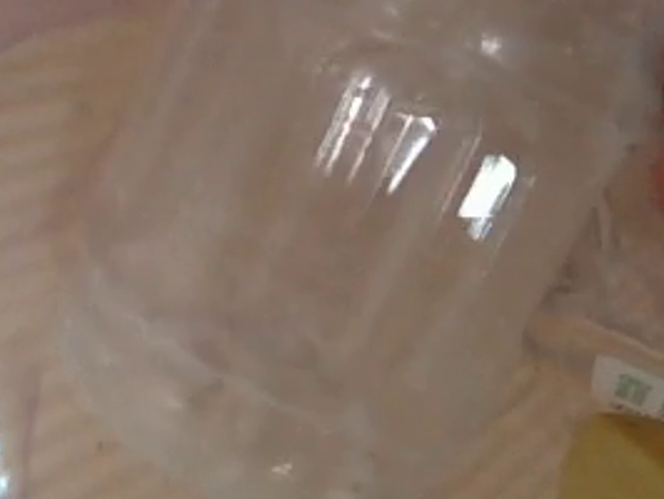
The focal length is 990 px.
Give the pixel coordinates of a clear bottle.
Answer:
(413, 168)

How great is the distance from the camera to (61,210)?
154 mm

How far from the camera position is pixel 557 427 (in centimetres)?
19.8

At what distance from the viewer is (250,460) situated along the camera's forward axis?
17.4 cm

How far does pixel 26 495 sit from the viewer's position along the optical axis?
153 millimetres

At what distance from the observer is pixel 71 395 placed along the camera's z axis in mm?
159

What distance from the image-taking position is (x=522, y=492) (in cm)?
19.3

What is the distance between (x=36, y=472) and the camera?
0.504ft
